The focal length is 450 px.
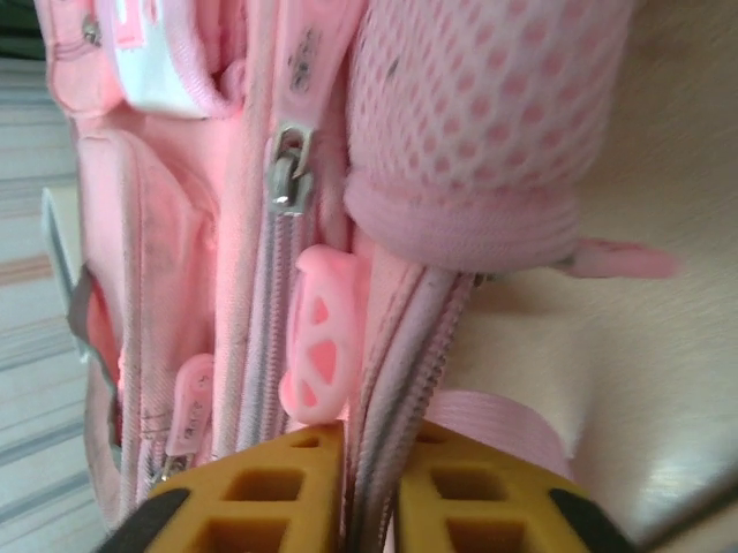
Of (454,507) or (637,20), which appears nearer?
(454,507)

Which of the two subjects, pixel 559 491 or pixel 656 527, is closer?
pixel 559 491

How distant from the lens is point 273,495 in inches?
2.81

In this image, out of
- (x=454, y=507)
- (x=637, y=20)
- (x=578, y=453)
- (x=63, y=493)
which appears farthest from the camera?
(x=63, y=493)

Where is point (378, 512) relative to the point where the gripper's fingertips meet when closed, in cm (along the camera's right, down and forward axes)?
(0.0, 0.1, -2.5)

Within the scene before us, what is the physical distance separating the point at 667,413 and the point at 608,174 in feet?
0.210

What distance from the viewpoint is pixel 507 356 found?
148mm

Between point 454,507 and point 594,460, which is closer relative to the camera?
point 454,507

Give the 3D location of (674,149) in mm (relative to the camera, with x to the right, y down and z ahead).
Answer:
(69, -29, 102)

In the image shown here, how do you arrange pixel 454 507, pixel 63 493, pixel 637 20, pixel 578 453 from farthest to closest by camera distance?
pixel 63 493 → pixel 578 453 → pixel 637 20 → pixel 454 507

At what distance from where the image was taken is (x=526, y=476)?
6.7cm

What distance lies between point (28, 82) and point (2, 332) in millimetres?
318

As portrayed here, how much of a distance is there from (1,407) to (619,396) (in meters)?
0.682

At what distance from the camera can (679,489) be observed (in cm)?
12.0

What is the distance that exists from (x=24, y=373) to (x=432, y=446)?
66.3 cm

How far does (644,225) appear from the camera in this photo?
0.110 metres

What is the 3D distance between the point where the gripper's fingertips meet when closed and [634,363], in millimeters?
75

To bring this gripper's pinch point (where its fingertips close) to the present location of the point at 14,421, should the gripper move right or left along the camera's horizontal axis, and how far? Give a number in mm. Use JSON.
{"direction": "left", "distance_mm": 443}

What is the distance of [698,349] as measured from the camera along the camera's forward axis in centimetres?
10.8

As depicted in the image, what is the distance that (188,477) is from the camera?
0.067 m

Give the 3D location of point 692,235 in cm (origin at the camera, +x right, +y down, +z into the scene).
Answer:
(7.4, -0.9, 10.3)

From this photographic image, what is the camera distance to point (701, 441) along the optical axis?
113 millimetres

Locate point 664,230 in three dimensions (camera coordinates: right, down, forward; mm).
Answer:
(70, -11, 107)

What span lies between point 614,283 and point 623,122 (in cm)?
4.1

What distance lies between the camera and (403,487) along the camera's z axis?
0.217 feet

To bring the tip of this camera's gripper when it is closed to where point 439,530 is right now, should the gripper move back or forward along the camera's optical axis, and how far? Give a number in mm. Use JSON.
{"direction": "back", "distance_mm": 38}

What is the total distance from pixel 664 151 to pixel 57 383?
69.3cm
